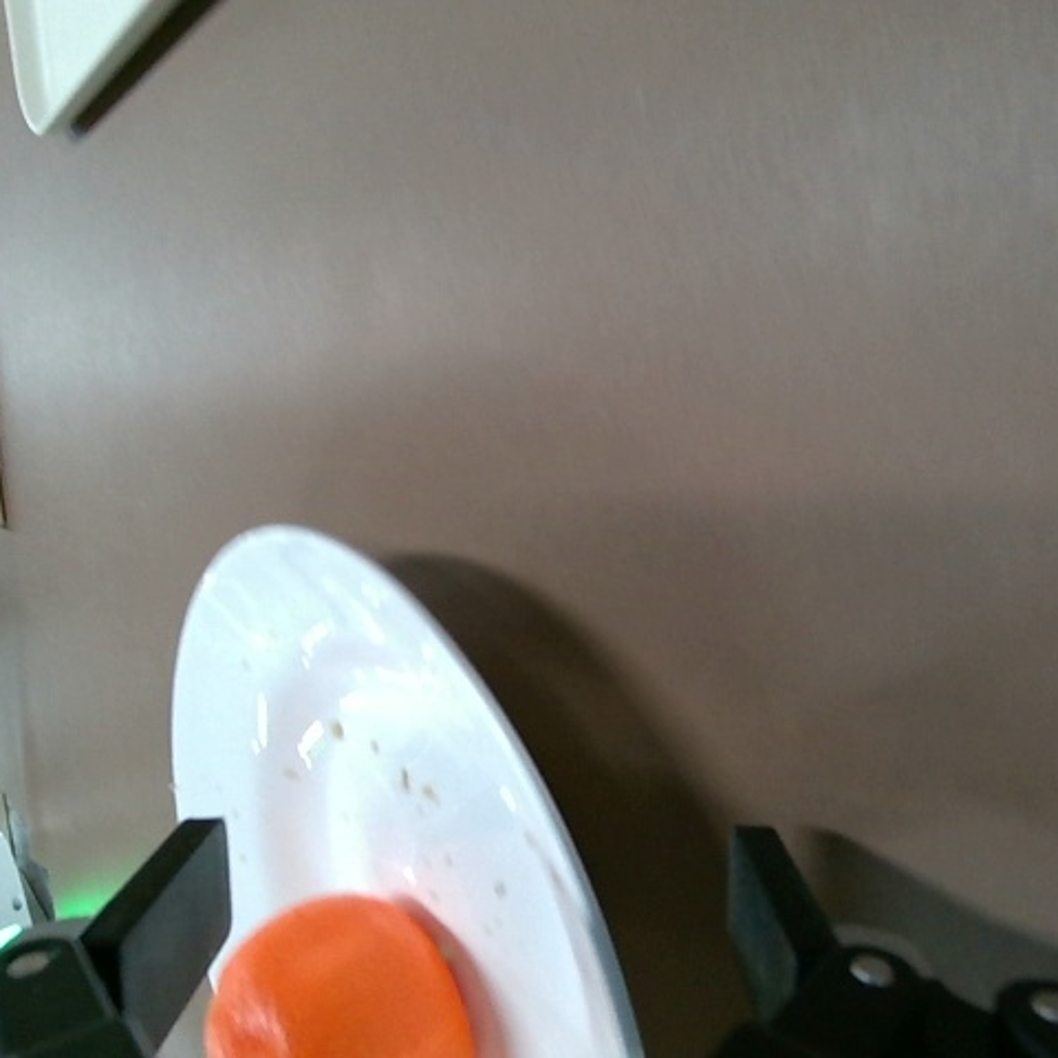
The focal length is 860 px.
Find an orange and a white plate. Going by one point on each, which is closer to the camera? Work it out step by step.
Orange: pixel (340, 979), depth: about 21.6 cm
White plate: pixel (358, 761), depth: about 27.0 cm
Depths: 21.6 < 27.0
Closer: orange
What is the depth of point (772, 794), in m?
0.161
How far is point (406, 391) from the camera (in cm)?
23.4
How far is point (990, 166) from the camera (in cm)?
12.0
